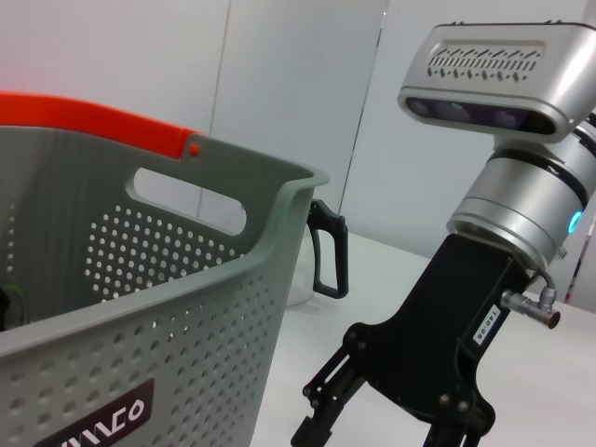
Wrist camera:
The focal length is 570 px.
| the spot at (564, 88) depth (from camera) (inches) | 9 |
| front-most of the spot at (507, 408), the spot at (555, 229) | spot at (555, 229) |
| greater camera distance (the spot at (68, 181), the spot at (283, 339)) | spot at (283, 339) |
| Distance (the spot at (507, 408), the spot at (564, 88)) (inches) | 14 |
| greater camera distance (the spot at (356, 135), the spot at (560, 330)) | spot at (356, 135) |
